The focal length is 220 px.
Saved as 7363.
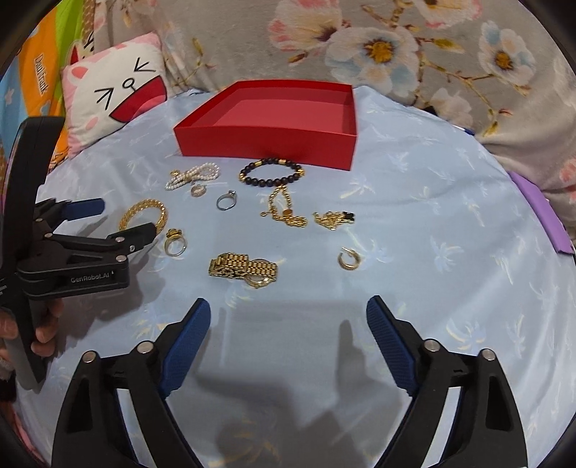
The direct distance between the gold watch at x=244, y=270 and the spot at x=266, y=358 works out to 6 centimeters.
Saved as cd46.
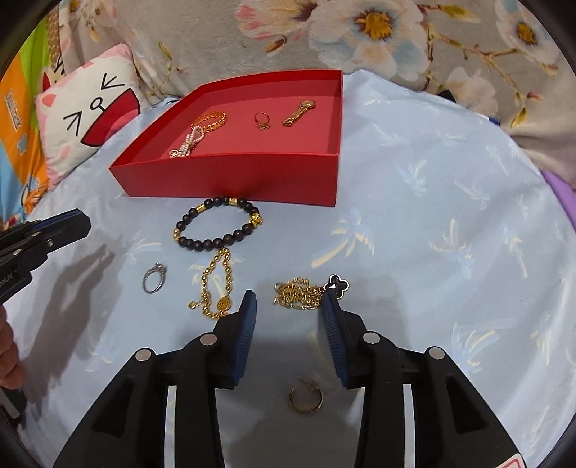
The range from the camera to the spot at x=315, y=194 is 16 centimeters.
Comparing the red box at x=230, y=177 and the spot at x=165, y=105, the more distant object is the spot at x=165, y=105.
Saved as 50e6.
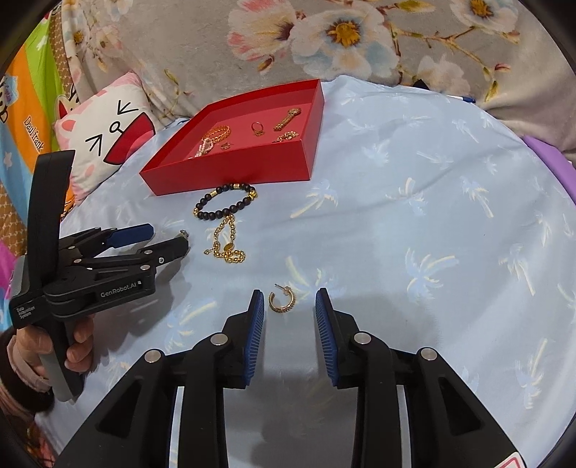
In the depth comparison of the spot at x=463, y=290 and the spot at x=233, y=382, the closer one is the spot at x=233, y=382.
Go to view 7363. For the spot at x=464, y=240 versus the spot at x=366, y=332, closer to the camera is the spot at x=366, y=332.
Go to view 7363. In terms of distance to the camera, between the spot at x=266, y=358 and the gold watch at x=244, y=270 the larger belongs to the gold watch at x=244, y=270.
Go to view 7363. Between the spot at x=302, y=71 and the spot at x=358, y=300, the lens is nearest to the spot at x=358, y=300.
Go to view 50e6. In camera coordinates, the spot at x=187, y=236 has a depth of 21 centimeters.
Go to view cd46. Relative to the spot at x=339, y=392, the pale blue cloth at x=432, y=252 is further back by 4 centimeters.
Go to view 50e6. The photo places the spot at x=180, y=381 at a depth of 6 centimeters.
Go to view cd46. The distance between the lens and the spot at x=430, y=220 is 16 centimeters.
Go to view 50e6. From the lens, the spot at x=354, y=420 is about 9 centimeters away.
